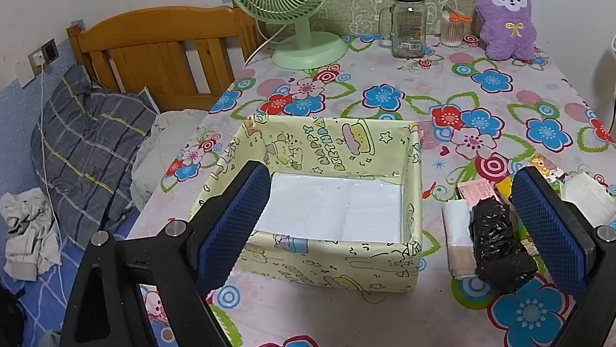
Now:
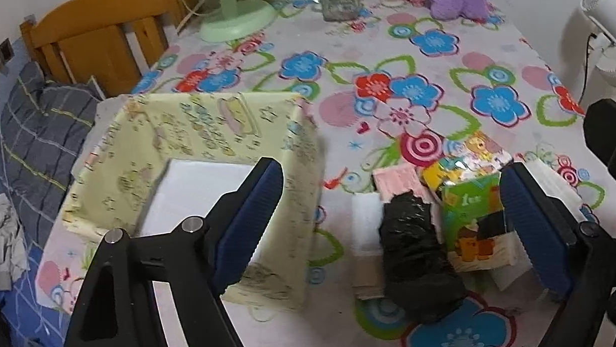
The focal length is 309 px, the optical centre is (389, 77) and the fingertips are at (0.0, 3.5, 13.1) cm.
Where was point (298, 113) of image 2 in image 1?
[417, 137]
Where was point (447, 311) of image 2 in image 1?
[521, 284]
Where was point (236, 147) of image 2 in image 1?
[348, 163]
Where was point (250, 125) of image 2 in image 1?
[367, 145]
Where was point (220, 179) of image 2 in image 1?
[327, 191]
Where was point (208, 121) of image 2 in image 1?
[327, 141]
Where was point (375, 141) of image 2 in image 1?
[455, 161]
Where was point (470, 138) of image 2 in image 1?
[532, 159]
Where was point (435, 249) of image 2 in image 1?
[513, 238]
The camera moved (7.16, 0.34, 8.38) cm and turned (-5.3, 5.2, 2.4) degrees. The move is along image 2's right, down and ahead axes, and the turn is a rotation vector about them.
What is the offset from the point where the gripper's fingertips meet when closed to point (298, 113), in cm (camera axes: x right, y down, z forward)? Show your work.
In image 1: (417, 137)
Lens distortion: small
With the camera's turn undone = (417, 137) rotated by (5.3, -5.2, -2.4) degrees = (391, 107)
Disparity in x = 391 - 298 = 93 px
Pixels from centre = 391 - 389 = 2 px
Depth = (focal length · move right - pixels from centre · move ahead) / disparity = (309 · 7.16 - 2 · 8.38) / 93 = (2212.44 - 16.76) / 93 = 2195.68 / 93 = 23.6 cm
Right of the camera ≈ -7.2 cm
Down from the camera ≈ 2.8 cm
Offset = (right, down, depth) - fingertips = (-7.2, 2.8, 23.6) - (0.0, 3.5, 13.1) = (-7.2, -0.7, 10.5) cm
If I closed now, would that point be between the fingertips? no
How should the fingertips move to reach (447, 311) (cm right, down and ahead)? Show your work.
In image 1: (521, 284)
Lens distortion: significant, but it mostly cancels in the depth
With the camera's turn undone = (521, 284) rotated by (5.3, -5.2, -2.4) degrees = (490, 234)
Disparity in y = 234 - 311 = -77 px
Pixels from centre = 234 - 77 = 157 px
Depth = (focal length · move down - pixels from centre · move ahead) / disparity = (309 · 0.34 - 157 · 8.38) / (-77) = (105.06 - 1315.66) / (-77) = -1210.6 / (-77) = 15.7 cm
Right of the camera ≈ 3.9 cm
Down from the camera ≈ 15.3 cm
Offset = (right, down, depth) - fingertips = (3.9, 15.3, 15.7) - (0.0, 3.5, 13.1) = (3.9, 11.8, 2.6) cm
If I closed now, would that point be between the fingertips? no
